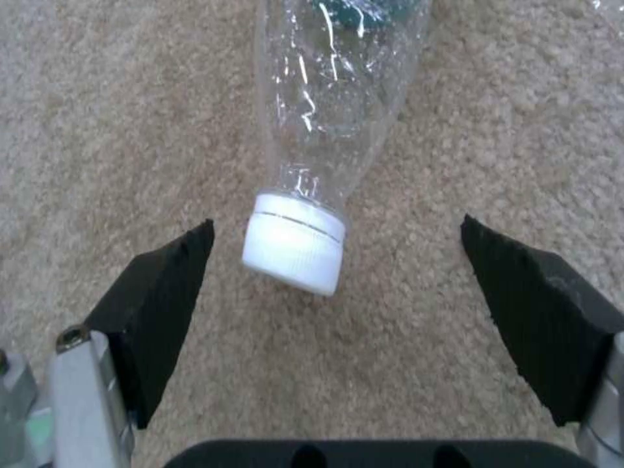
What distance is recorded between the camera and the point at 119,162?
6.31 inches

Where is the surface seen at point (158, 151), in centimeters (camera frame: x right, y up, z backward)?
(-7.7, 3.1, -15.7)

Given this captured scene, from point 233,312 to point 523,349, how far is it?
0.342ft

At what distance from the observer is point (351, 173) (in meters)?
0.108

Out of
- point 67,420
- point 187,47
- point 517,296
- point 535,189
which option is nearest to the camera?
point 67,420

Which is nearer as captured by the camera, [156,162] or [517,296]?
[517,296]

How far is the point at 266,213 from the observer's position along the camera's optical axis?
0.097 metres

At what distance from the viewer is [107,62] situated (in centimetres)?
17.5

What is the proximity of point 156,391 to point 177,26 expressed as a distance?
149 mm

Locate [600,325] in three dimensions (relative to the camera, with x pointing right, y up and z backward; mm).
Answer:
(63, -15, -69)

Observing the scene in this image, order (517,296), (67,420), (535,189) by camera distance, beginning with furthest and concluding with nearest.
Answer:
(535,189) → (517,296) → (67,420)

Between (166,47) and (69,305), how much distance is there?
109 mm

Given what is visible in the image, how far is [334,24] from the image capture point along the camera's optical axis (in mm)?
104

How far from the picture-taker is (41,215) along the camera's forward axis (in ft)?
0.533

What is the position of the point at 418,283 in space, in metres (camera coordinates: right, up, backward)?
(0.041, -0.014, -0.124)

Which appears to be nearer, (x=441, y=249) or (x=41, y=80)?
(x=441, y=249)

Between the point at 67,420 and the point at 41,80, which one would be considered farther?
the point at 41,80

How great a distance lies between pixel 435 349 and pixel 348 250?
0.142ft

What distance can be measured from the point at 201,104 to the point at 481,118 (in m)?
0.129

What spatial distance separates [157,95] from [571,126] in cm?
18.8

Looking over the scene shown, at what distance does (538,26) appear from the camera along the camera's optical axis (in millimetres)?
135

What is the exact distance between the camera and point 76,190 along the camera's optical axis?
0.161 m

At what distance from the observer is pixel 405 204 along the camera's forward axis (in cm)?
13.0
